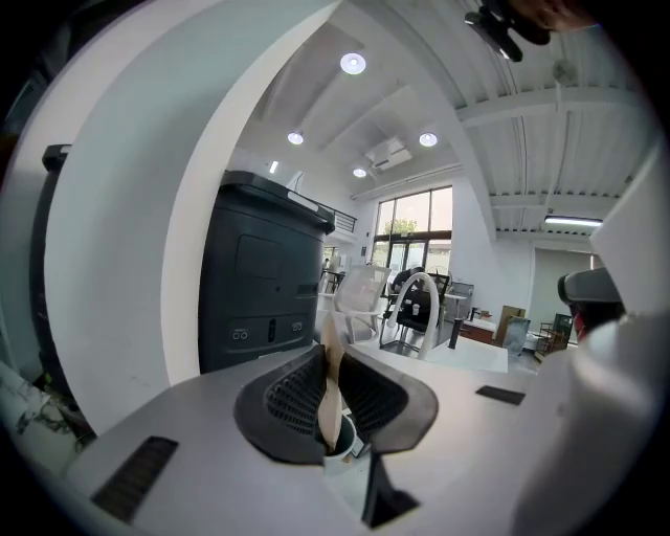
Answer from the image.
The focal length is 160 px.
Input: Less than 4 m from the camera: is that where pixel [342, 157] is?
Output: no
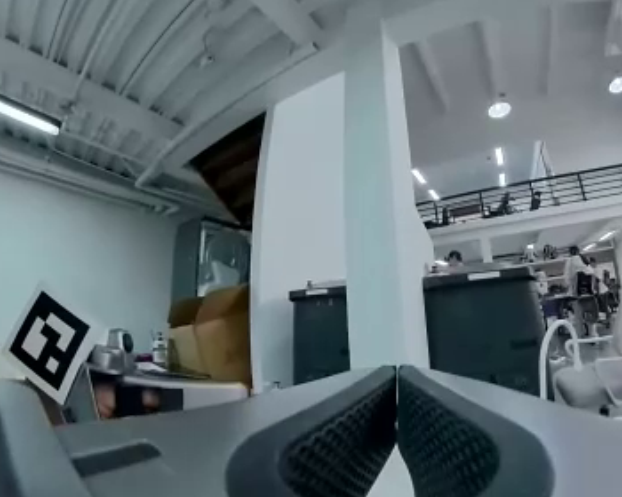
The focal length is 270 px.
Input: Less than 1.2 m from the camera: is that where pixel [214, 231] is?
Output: no
